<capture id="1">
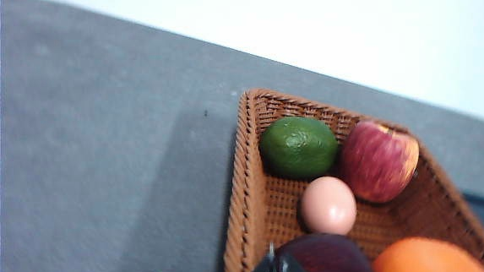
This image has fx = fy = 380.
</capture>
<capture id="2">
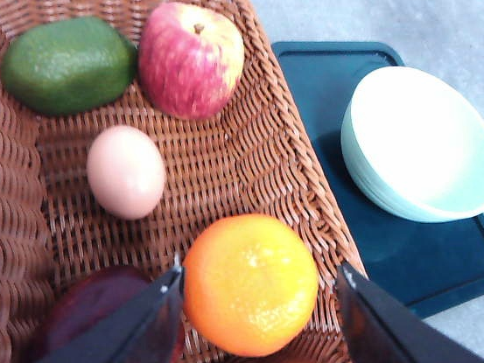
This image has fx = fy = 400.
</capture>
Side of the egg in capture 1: right.
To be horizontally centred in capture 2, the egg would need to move right.
